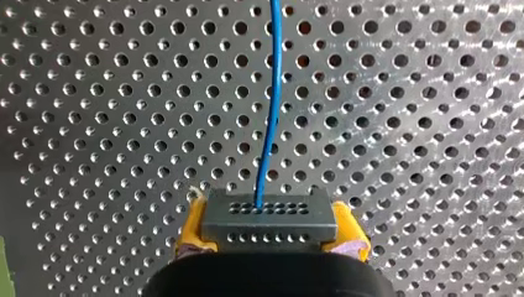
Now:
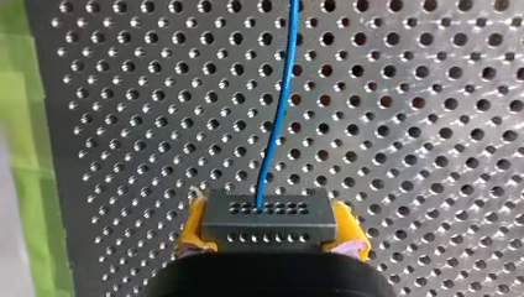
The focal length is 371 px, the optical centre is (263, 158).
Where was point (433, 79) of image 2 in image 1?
[411, 68]
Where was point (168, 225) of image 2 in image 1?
[139, 229]
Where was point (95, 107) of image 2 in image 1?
[56, 103]
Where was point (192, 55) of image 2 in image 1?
[160, 45]
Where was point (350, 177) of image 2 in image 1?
[329, 171]
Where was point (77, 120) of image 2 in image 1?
[37, 119]
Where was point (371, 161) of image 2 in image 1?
[350, 153]
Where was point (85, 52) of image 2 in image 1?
[44, 46]
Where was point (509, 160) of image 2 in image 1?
[487, 148]
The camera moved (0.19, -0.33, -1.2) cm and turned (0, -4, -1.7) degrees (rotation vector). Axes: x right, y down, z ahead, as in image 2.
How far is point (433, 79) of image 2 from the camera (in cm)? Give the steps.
Same point in image 1: (411, 68)
Lens distortion: small
Without the rotation = (411, 68) rotated by (0, 4, 1.7) degrees = (445, 70)
Parallax in x = 445 - 433 = 12 px
Pixels from centre = 445 - 263 = 182 px
Depth = (focal length * move right - pixels from centre * move ahead) / parallax = (371 * 0.19 - 182 * (-1.2)) / 12 = (70.49 - (-218.4)) / 12 = 288.89 / 12 = 24.1 cm
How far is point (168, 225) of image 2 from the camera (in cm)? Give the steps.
Same point in image 1: (139, 229)
Lens distortion: small
Without the rotation = (139, 229) rotated by (0, 4, 1.7) degrees = (165, 224)
Parallax in x = 165 - 168 = -3 px, too small to triangulate
Depth ~ 31.3 cm
